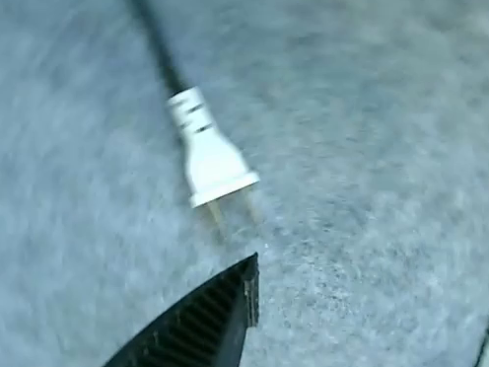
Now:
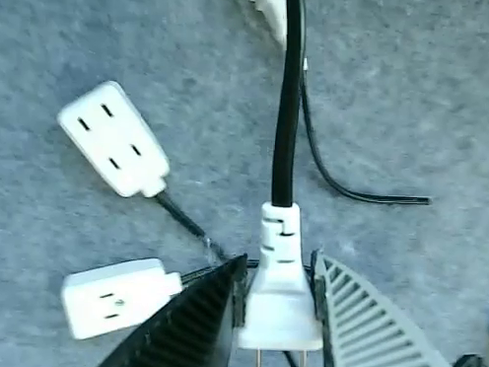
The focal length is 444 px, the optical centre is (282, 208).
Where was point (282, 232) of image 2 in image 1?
moved
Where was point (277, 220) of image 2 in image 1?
moved
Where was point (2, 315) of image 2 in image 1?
out of view
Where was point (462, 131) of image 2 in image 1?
out of view
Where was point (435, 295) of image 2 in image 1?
out of view
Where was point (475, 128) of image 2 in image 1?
out of view
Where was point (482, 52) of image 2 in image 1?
out of view
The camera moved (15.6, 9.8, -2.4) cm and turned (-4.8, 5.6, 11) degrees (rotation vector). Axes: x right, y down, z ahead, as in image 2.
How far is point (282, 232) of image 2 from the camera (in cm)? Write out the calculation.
Same point in image 1: it moved, so can't triangulate
Estimated depth ≈ 12.5 cm
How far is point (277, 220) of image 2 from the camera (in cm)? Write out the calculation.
Same point in image 1: it moved, so can't triangulate
Estimated depth ≈ 12.6 cm
